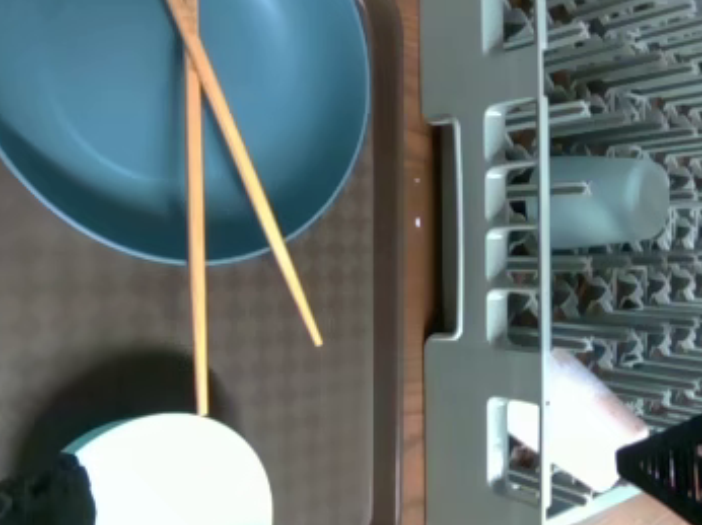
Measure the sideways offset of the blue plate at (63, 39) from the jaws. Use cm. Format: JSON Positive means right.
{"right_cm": -15.8}
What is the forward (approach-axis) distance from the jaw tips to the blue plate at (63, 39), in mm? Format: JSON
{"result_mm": 254}
